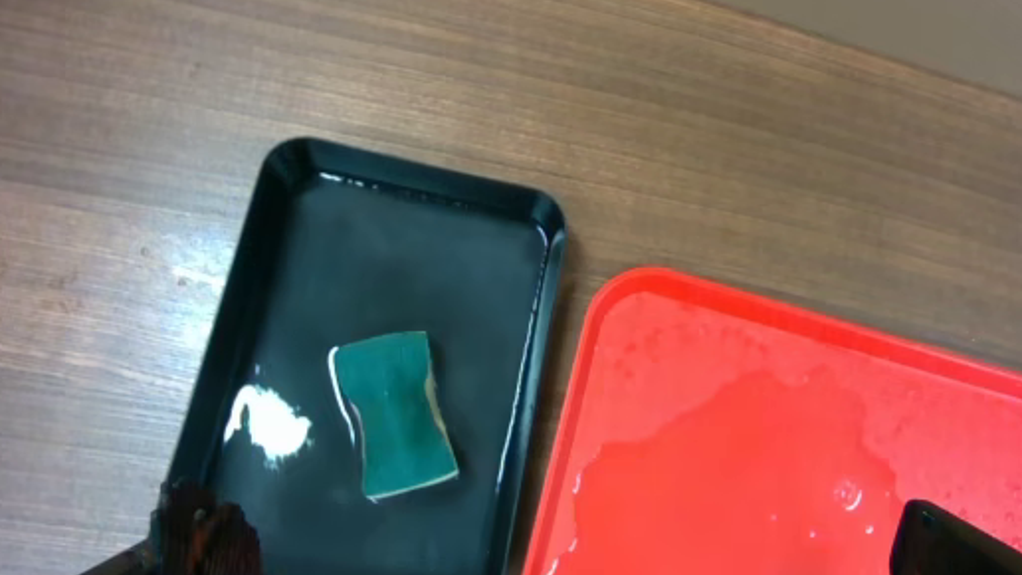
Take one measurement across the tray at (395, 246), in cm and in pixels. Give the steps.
Physical size ≈ 19.1 cm
Edges: (204, 362), (529, 425)
Apparent size = √((529 − 204)² + (425 − 362)²) = 331 px
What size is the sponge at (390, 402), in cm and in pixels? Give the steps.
Physical size ≈ 9.0 cm
Edges: (374, 337), (412, 489)
Apparent size = √((412 − 374)² + (489 − 337)²) = 157 px
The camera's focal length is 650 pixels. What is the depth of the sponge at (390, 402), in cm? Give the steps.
Distance from the camera = focal length × physical size / apparent size = 650 × 9.0 / 157 = 37.3 cm
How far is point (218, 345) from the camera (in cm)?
36.5
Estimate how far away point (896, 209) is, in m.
0.489
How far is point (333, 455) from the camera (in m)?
0.386
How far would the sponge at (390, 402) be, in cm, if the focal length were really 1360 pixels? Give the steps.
Distance from the camera = focal length × physical size / apparent size = 1360 × 9.0 / 157 = 78.0 cm
